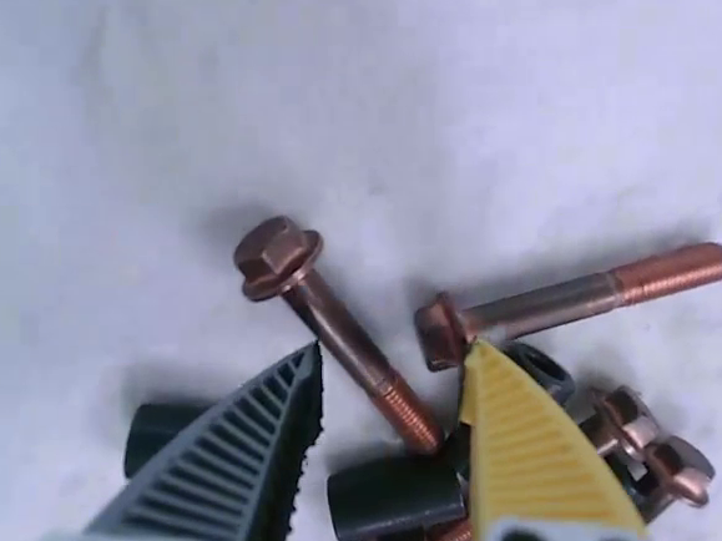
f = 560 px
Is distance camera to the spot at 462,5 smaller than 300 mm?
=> Yes.
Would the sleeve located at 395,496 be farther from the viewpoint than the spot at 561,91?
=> Yes.
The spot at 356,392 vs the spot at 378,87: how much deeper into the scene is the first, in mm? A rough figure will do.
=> Approx. 27 mm.
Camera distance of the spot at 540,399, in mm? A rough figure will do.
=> Approx. 104 mm.
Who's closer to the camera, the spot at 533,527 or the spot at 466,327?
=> The spot at 533,527.
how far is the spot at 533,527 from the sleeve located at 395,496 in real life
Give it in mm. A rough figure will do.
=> Approx. 71 mm.
